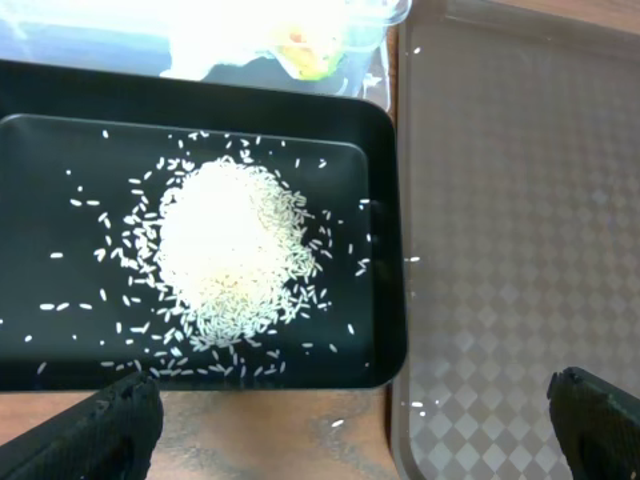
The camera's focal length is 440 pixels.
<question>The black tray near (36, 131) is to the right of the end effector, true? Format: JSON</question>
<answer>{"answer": false}</answer>
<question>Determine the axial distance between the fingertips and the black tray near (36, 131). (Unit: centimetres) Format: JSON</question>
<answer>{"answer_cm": 21.4}</answer>
